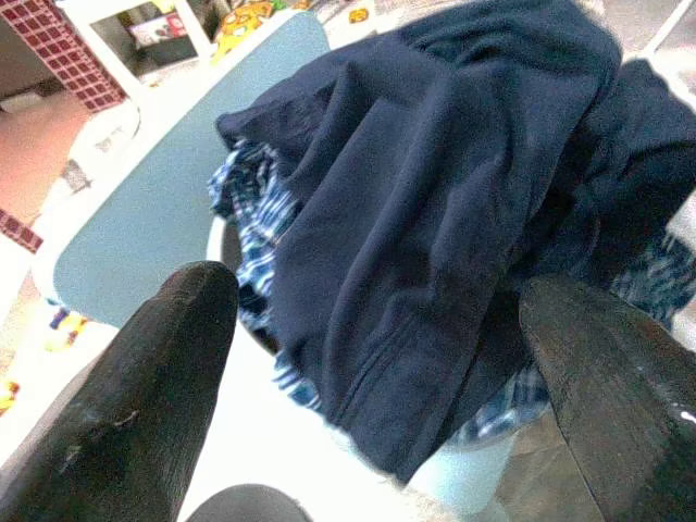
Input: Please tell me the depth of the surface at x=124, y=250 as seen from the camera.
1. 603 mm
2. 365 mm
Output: 2
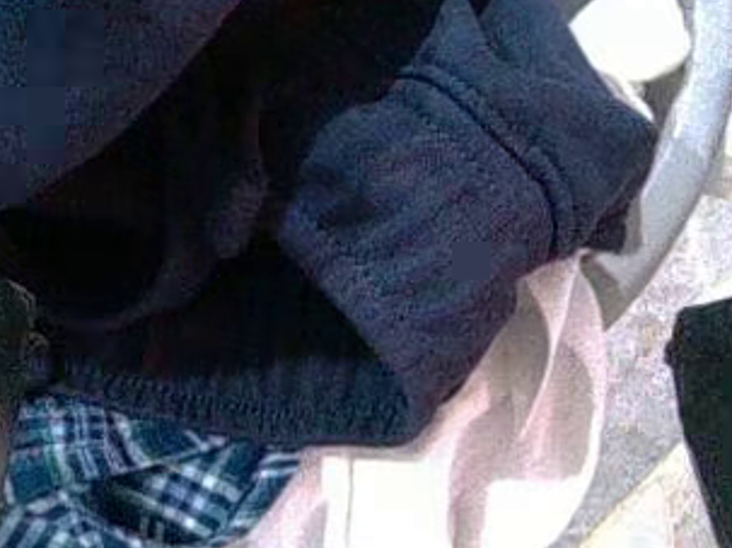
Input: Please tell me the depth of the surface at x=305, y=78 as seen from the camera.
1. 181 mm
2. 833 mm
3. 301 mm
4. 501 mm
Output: 1
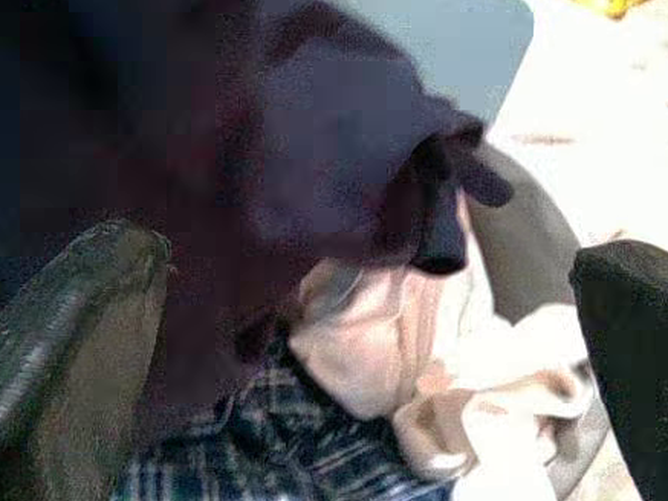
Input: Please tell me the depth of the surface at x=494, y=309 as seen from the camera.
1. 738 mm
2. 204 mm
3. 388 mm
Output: 3
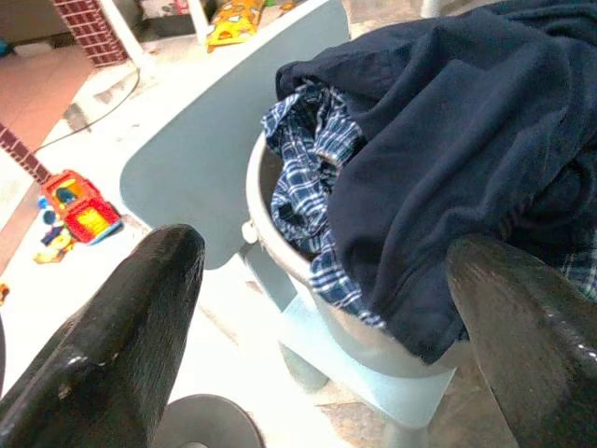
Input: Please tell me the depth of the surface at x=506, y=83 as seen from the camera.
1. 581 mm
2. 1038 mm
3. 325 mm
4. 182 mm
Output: 4
